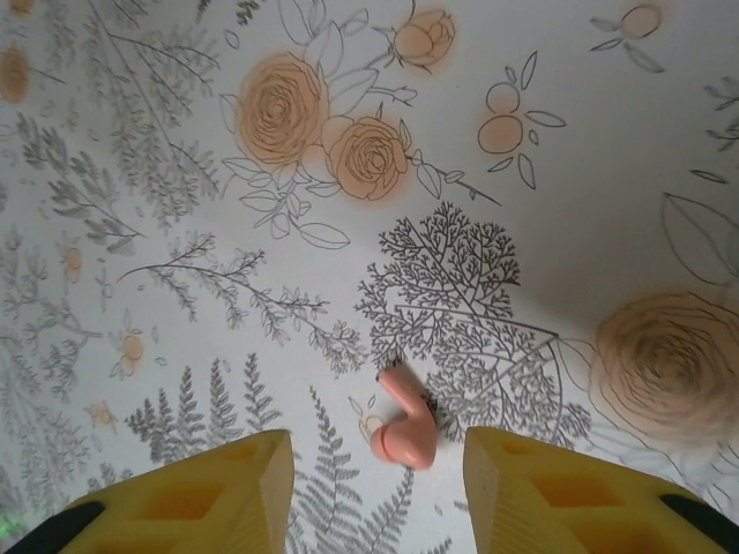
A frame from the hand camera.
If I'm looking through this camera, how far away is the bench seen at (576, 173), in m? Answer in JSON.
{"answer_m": 0.122}
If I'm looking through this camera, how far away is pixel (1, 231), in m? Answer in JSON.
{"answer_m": 0.250}
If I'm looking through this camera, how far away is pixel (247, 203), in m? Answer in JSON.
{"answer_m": 0.172}
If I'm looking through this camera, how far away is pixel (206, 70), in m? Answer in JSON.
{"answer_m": 0.176}
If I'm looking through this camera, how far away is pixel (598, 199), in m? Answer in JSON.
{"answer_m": 0.120}
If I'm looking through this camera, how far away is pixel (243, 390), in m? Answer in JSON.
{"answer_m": 0.180}
